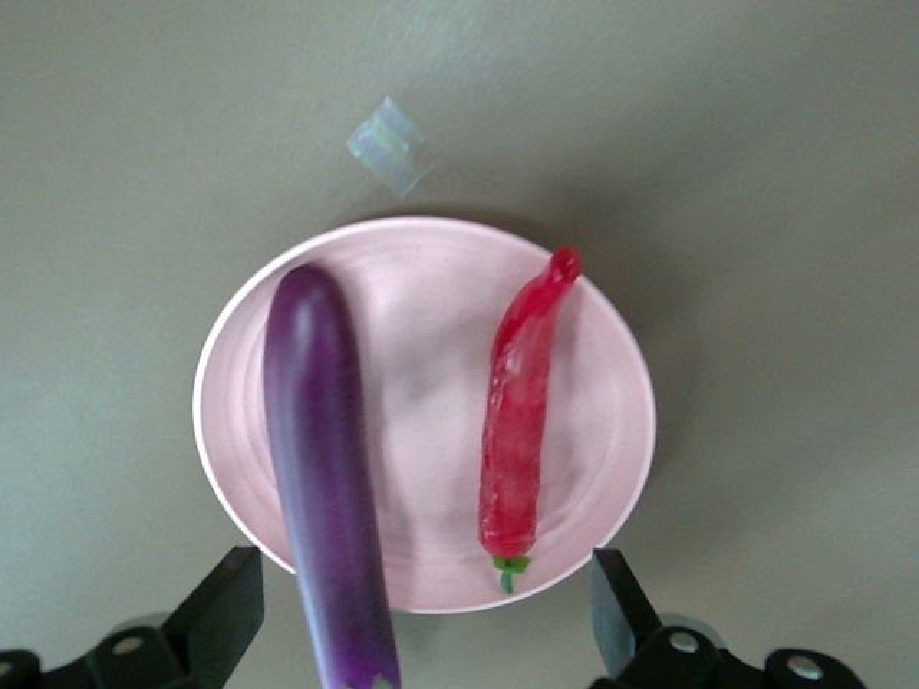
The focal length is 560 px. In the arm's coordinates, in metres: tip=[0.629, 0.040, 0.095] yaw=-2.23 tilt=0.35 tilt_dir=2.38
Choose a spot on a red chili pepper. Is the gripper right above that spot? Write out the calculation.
Red chili pepper: pixel (520, 409)
Going straight down, the gripper lands at: (447, 399)
Error right in the picture ≈ 0.031 m
Error up in the picture ≈ 0.005 m
Picture right, in the arm's axes = (cos(yaw), sin(yaw)) = (cos(-2.23), sin(-2.23)) = (-0.612, -0.790)
Picture up, in the arm's axes = (-sin(yaw), cos(yaw)) = (0.790, -0.612)
Move = error right × picture right + error up × picture up = 0.031 × (-0.612, -0.790) + 0.005 × (0.790, -0.612) = (-0.015, -0.028) m
New position = tip + move = (0.629, 0.040) + (-0.015, -0.028) = (0.614, 0.012) m
Distance to move = √((-0.015)² + (-0.028)²) = 0.032 m
Lined up (within 0.02 m)? 0.032 ≥ 0.02, so no
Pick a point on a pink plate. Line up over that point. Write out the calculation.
Pink plate: pixel (602, 415)
Going straight down, the gripper lands at: (447, 399)
Error right in the picture ≈ 0.068 m
Error up in the picture ≈ -0.005 m
Picture right, in the arm's axes = (cos(yaw), sin(yaw)) = (cos(-2.23), sin(-2.23)) = (-0.612, -0.790)
Picture up, in the arm's axes = (-sin(yaw), cos(yaw)) = (0.790, -0.612)
Move = error right × picture right + error up × picture up = 0.068 × (-0.612, -0.790) + (-0.005) × (0.790, -0.612) = (-0.046, -0.051) m
New position = tip + move = (0.629, 0.040) + (-0.046, -0.051) = (0.583, -0.011) m
Distance to move = √((-0.046)² + (-0.051)²) = 0.069 m
Lined up before moving (within 0.02 m)? 0.069 ≥ 0.02, so no
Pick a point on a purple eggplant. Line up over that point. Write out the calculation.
Purple eggplant: pixel (325, 458)
Going straight down, the gripper lands at: (447, 399)
Error right in the picture ≈ -0.046 m
Error up in the picture ≈ -0.003 m
Picture right, in the arm's axes = (cos(yaw), sin(yaw)) = (cos(-2.23), sin(-2.23)) = (-0.612, -0.790)
Picture up, in the arm's axes = (-sin(yaw), cos(yaw)) = (0.790, -0.612)
Move = error right × picture right + error up × picture up = -0.046 × (-0.612, -0.790) + (-0.003) × (0.790, -0.612) = (0.026, 0.038) m
New position = tip + move = (0.629, 0.040) + (0.026, 0.038) = (0.655, 0.078) m
Distance to move = √(0.026² + 0.038²) = 0.046 m
Lined up before moving (within 0.02 m)? 0.046 ≥ 0.02, so no
